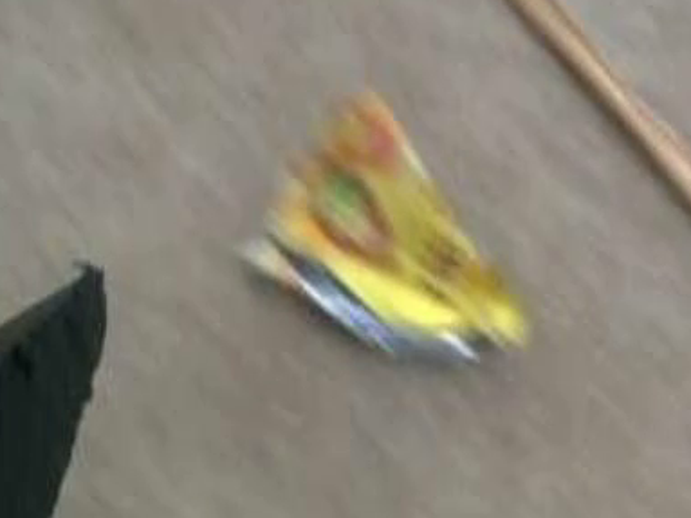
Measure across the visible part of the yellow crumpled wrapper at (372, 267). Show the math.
Physical size ≈ 6.6 cm
Edges: (314, 307), (452, 213)
Apparent size = √((452 − 314)² + (307 − 213)²) = 167 px
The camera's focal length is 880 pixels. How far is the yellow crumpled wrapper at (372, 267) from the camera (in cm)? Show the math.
Depth = focal length × physical size / apparent size = 880 × 6.6 / 167 = 34.8 cm
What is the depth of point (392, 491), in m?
0.333
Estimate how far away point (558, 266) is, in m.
0.427
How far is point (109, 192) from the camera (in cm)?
36.5
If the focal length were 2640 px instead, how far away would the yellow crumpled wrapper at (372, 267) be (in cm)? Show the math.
Depth = focal length × physical size / apparent size = 2640 × 6.6 / 167 = 104.3 cm
